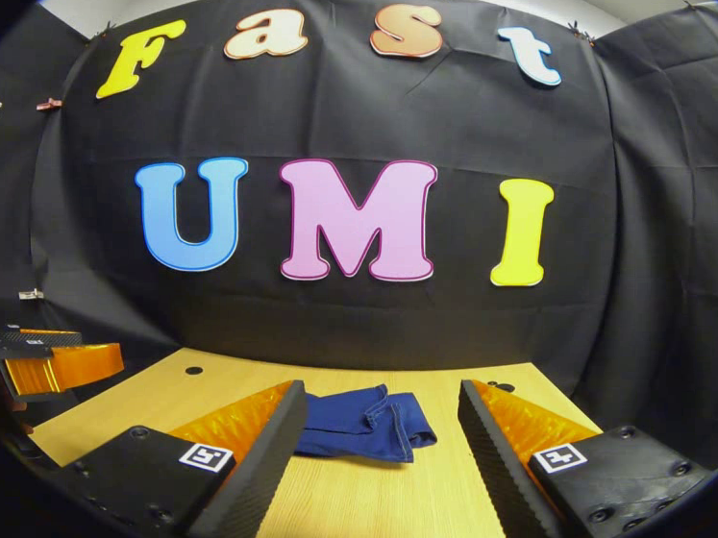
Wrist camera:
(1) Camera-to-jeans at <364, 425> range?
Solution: 53.5cm
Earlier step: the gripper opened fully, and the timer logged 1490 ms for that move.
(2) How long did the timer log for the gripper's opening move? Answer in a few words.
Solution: 1490 ms
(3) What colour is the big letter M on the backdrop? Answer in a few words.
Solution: Pinkish purple
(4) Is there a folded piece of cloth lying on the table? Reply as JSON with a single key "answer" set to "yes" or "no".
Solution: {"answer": "yes"}
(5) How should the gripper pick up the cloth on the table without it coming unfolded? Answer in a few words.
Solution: Pinch all layers together, lift slowly
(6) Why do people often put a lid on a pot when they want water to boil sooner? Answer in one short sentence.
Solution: The lid keeps heat and steam in, so the water warms up faster.
